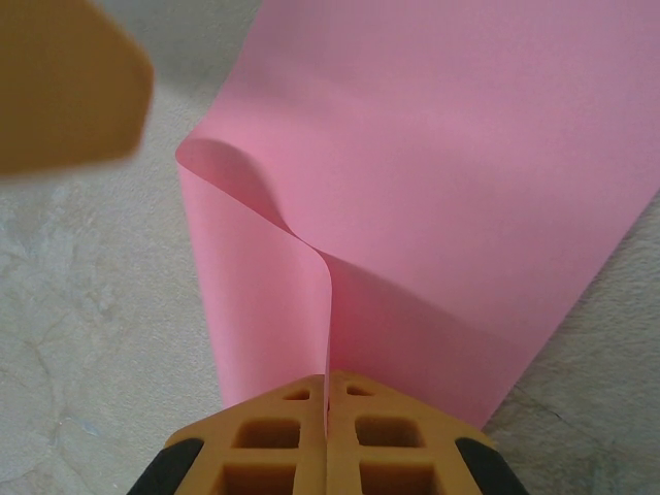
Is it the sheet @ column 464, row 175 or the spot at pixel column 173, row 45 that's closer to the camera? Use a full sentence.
Between the sheet @ column 464, row 175 and the spot at pixel column 173, row 45, the one more in the foreground is the sheet @ column 464, row 175.
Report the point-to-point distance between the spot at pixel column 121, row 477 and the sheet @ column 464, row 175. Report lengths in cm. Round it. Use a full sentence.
The distance from the spot at pixel column 121, row 477 to the sheet @ column 464, row 175 is 14 cm.
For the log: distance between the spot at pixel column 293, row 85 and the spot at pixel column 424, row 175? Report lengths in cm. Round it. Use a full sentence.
The spot at pixel column 293, row 85 and the spot at pixel column 424, row 175 are 4 cm apart.
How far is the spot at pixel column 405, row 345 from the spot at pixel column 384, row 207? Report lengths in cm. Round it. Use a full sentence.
The segment joining the spot at pixel column 405, row 345 and the spot at pixel column 384, row 207 has a length of 3 cm.
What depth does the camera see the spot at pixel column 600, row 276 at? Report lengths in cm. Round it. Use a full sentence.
The spot at pixel column 600, row 276 lies at roughly 7 cm from the camera.
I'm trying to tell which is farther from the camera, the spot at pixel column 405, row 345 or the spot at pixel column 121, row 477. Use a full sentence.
Looking at the spot at pixel column 405, row 345 and the spot at pixel column 121, row 477, the one further back is the spot at pixel column 121, row 477.
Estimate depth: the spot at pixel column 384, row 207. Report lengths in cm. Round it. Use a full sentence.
The camera is separated from the spot at pixel column 384, row 207 by 9 cm.
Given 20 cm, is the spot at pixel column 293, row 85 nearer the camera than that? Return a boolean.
True
